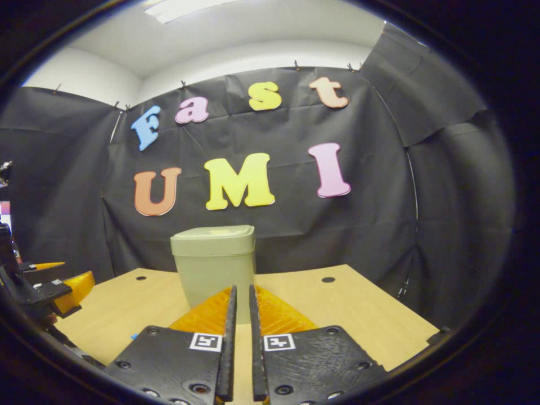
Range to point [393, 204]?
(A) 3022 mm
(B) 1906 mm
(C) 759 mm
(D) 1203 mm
(C) 759 mm
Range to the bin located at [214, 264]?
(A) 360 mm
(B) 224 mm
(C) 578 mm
(A) 360 mm
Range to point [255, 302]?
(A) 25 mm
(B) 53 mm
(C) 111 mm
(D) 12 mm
(C) 111 mm
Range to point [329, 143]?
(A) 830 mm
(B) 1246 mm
(A) 830 mm
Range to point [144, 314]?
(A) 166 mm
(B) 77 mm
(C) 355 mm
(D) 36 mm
(C) 355 mm
